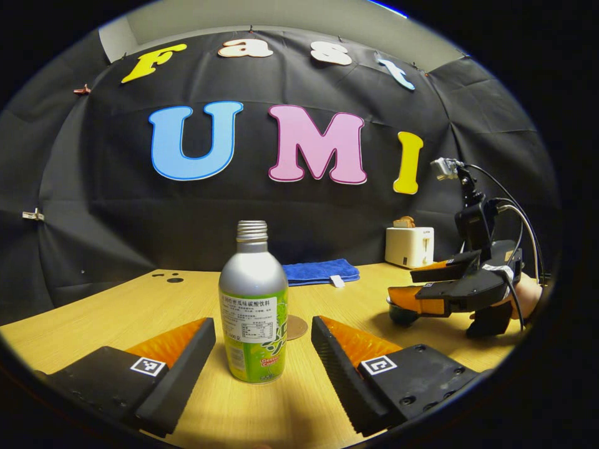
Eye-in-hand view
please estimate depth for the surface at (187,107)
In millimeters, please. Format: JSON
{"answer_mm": 476}

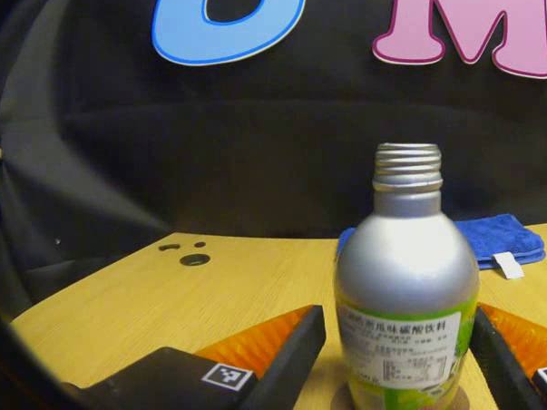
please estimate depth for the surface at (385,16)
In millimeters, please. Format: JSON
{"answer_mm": 321}

